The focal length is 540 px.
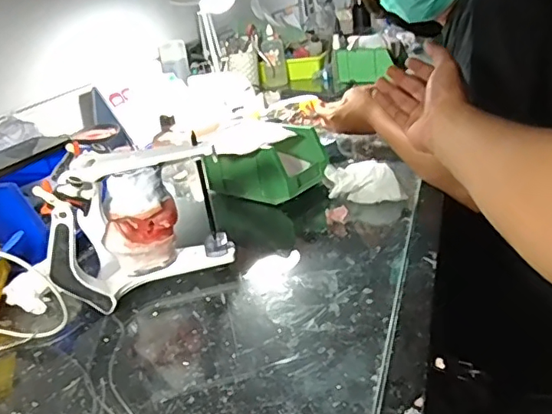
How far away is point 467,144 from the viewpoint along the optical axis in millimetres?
487

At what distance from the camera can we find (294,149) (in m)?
0.82

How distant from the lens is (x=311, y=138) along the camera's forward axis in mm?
797

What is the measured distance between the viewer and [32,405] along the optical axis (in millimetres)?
456

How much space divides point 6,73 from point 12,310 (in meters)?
0.99

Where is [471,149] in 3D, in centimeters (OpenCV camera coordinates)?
(17.2, -5.0, 47.5)

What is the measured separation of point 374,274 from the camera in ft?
1.87

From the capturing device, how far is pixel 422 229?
2.110 ft

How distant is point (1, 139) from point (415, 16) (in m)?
0.66

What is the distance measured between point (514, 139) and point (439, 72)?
17.5 cm

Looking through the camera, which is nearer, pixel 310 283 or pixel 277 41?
pixel 310 283

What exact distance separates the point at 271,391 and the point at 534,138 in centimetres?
28.2

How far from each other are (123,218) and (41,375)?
16.8 cm

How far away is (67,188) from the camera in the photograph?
51.0cm

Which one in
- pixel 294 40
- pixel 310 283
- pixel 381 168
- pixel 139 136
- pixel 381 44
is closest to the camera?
pixel 310 283

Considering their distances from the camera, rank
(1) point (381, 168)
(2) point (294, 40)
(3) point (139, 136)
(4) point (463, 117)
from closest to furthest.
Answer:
1. (4) point (463, 117)
2. (1) point (381, 168)
3. (3) point (139, 136)
4. (2) point (294, 40)

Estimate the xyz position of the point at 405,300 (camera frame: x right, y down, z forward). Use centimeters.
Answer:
(12.4, 9.0, 52.2)

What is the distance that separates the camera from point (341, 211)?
0.69 meters

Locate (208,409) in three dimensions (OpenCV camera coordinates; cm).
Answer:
(-5.3, 15.8, 42.5)

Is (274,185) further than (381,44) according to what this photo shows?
No

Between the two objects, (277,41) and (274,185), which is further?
(277,41)

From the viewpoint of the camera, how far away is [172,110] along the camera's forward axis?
1063 mm

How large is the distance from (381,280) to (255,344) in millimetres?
153
